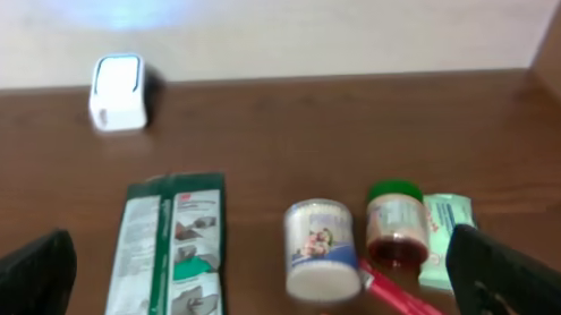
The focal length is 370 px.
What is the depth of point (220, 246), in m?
0.438
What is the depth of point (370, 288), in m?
0.402
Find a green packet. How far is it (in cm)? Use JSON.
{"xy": [166, 291], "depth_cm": 39.5}
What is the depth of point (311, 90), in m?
0.714
